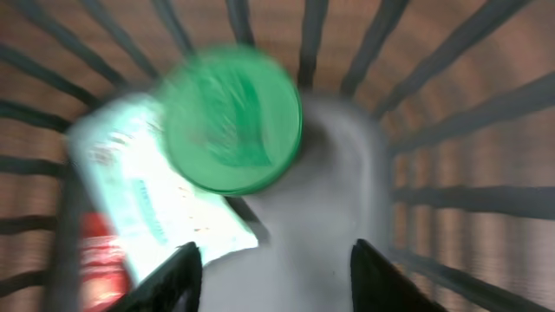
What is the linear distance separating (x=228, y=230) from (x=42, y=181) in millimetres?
129

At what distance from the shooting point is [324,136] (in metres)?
0.205

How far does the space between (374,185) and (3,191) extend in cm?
23.0

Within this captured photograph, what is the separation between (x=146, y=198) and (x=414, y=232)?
0.168 metres

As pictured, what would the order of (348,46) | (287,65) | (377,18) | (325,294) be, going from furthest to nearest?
(325,294), (287,65), (348,46), (377,18)

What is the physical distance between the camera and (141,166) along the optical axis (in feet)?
0.621

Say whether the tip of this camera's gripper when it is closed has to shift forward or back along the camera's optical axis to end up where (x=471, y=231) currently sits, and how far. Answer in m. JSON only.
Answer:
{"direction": "forward", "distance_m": 0.019}

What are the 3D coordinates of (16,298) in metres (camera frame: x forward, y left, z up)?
(0.176, 0.165, -0.089)

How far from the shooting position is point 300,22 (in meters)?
0.135

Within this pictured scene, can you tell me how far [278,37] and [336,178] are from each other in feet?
0.339

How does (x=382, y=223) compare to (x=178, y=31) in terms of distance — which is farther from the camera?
(x=382, y=223)

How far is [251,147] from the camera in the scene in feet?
0.455

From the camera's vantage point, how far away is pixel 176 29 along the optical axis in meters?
0.147

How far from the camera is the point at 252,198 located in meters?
0.207

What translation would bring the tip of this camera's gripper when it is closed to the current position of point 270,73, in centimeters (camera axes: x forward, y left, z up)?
(4.3, 0.3, 7.5)

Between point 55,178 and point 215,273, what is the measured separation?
131mm

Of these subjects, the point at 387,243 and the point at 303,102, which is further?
the point at 303,102

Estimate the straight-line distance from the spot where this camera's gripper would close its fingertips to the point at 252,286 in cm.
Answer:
11.9

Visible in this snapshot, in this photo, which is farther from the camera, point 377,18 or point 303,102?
point 303,102

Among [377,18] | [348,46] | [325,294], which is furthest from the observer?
[325,294]

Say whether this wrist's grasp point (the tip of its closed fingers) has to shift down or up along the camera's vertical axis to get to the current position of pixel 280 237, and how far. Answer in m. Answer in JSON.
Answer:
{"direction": "down", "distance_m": 0.024}

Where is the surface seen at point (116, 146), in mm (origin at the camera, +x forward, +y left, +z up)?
(197, 114, 8)

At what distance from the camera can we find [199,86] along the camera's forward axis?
0.464 ft

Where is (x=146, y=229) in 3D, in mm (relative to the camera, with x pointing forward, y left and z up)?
(185, 87, -48)

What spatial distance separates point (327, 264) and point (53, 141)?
0.682 ft

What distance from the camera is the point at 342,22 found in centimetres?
13.1

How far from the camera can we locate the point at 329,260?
195 mm
